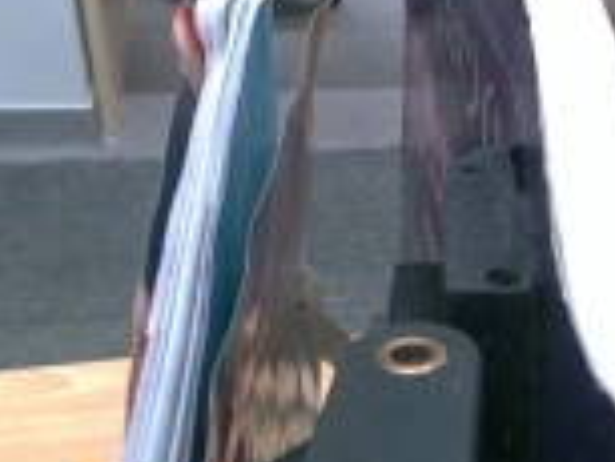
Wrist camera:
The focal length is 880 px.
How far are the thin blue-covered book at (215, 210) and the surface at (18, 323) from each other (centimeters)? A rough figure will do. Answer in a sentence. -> The vector from the thin blue-covered book at (215, 210) to the surface at (18, 323) has a length of 129cm.
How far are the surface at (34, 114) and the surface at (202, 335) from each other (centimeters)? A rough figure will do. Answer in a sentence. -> The vector from the surface at (34, 114) to the surface at (202, 335) has a length of 160cm.
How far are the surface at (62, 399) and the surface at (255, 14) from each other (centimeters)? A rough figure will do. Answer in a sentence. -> The vector from the surface at (62, 399) to the surface at (255, 14) has a length of 32cm.
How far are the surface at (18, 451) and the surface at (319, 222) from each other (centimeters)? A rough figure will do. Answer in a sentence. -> The vector from the surface at (18, 451) to the surface at (319, 222) has a length of 107cm.
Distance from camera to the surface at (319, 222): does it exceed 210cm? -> no
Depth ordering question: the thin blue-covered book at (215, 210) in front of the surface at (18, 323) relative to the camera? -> yes
